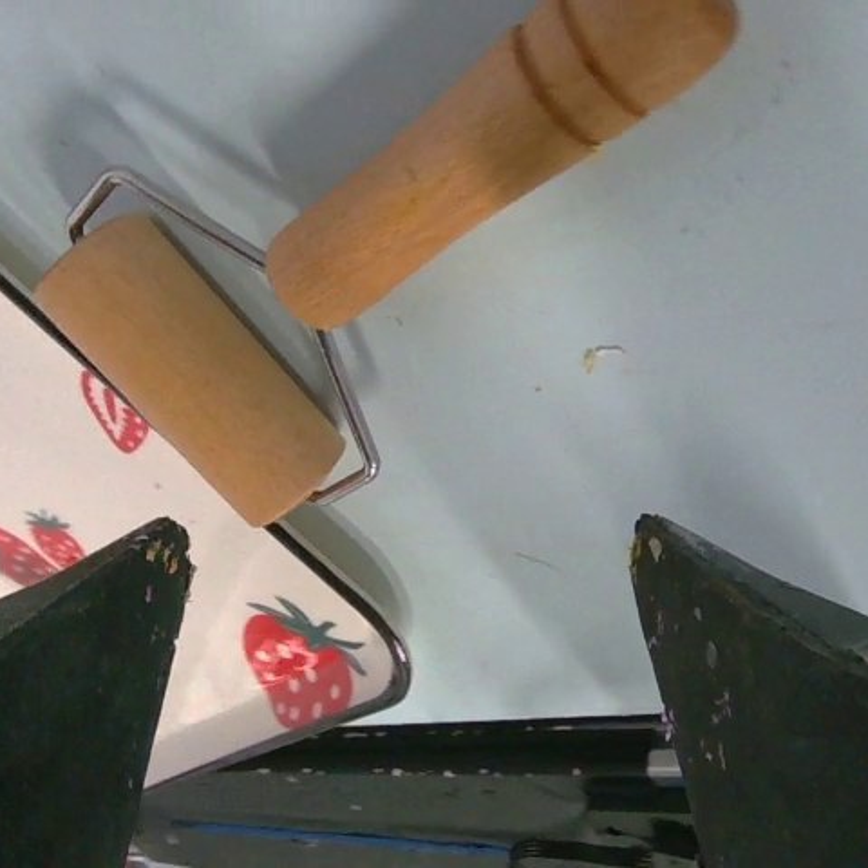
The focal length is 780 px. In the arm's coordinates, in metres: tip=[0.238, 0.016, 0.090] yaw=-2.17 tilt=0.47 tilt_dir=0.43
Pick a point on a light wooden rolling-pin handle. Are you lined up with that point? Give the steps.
Light wooden rolling-pin handle: pixel (604, 58)
Going straight down, the gripper lands at: (528, 339)
Gap right in the image ≈ 0.016 m
Gap up in the image ≈ 0.075 m
Image right, in the arm's axes = (cos(yaw), sin(yaw)) = (cos(-2.17), sin(-2.17)) = (-0.564, -0.826)
Image up, in the arm's axes = (-sin(yaw), cos(yaw)) = (0.826, -0.564)
Move = gap right · image right + gap up · image up = 0.016 · (-0.564, -0.826) + 0.075 · (0.826, -0.564) = (0.053, -0.056) m
New position = tip + move = (0.238, 0.016) + (0.053, -0.056) = (0.291, -0.040) m
Length of the move = √(0.053² + (-0.056)²) = 0.077 m
Lined up (within 0.02 m)? 0.077 ≥ 0.02, so no
